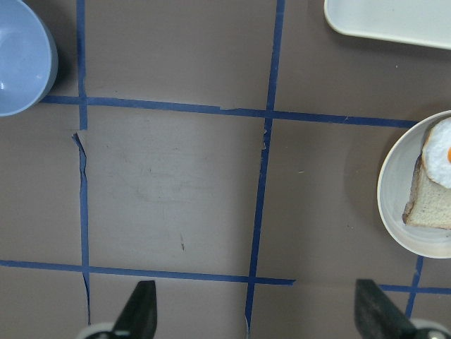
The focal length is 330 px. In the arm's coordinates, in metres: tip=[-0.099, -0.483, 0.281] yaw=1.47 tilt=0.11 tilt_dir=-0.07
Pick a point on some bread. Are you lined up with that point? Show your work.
Bread: at (428, 207)
Spot straight below the gripper: (235, 167)
Error right in the picture: about 0.256 m
Error up in the picture: about -0.053 m
Picture right, in the arm's axes = (cos(yaw), sin(yaw)) = (cos(1.47), sin(1.47)) = (0.101, 0.995)
Picture up, in the arm's axes = (-sin(yaw), cos(yaw)) = (-0.995, 0.101)
Move = error right * picture right + error up * picture up = 0.256 * (0.101, 0.995) + (-0.053) * (-0.995, 0.101) = (0.079, 0.249) m
New position = tip + move = (-0.099, -0.483) + (0.079, 0.249) = (-0.020, -0.234) m
Length of the move = sqrt(0.079^2 + 0.249^2) = 0.261 m
Lined up (within 0.02 m)? 0.261 >= 0.02, so no
